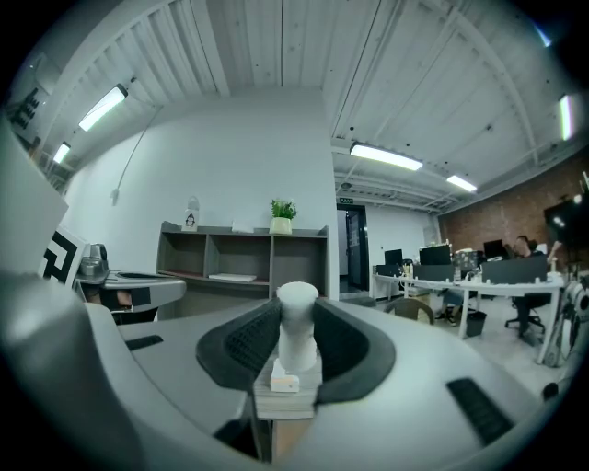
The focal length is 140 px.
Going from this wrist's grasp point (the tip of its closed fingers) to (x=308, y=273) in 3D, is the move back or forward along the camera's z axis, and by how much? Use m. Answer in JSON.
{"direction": "forward", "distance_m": 0.586}

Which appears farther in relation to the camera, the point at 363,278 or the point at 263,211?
the point at 363,278

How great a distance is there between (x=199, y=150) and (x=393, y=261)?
350.5cm

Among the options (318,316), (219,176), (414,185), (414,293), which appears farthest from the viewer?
(414,185)

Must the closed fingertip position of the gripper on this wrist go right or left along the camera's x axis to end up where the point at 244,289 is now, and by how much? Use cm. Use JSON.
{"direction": "left", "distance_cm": 25.5}

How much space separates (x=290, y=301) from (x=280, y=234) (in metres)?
0.495

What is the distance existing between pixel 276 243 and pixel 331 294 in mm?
393

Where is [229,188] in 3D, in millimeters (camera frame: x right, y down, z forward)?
(-389, -264, 748)

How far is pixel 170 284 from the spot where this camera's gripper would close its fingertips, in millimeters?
138

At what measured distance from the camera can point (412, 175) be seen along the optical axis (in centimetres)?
224.1

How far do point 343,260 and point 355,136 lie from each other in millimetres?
3146

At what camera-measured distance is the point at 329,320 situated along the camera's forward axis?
0.087 metres

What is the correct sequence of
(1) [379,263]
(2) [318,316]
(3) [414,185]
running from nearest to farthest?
(2) [318,316], (3) [414,185], (1) [379,263]

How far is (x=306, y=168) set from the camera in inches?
31.70

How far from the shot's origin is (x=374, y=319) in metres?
0.066

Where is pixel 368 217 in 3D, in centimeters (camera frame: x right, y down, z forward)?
(194.3, -41.3, 344.7)

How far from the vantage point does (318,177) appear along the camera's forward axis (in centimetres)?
80.0

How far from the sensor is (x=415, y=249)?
3319mm

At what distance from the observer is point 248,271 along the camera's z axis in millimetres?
672

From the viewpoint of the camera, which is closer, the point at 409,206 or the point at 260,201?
the point at 260,201

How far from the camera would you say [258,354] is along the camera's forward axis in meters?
0.075

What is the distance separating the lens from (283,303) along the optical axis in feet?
0.354

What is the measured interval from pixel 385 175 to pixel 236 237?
299.2 centimetres

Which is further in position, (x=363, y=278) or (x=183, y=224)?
(x=363, y=278)

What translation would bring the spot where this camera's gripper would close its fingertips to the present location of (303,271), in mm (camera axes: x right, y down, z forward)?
(44, 146, 586)

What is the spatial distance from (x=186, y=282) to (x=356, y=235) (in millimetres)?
3785

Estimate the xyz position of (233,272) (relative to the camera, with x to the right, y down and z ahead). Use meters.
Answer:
(-0.323, 0.206, 0.665)
